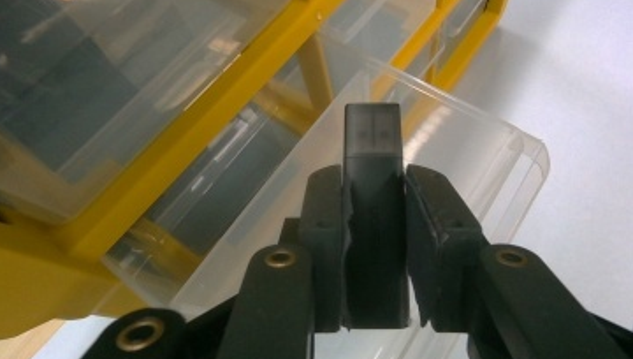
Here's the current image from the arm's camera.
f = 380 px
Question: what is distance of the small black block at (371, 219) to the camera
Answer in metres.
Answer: 0.092 m

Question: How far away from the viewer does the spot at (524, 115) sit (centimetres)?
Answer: 34.6 cm

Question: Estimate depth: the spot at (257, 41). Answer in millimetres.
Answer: 140 mm

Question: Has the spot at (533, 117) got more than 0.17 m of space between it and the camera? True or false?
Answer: True

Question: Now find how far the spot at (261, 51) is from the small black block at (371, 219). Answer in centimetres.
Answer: 8.0 cm

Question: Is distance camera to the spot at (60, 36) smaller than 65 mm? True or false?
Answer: False

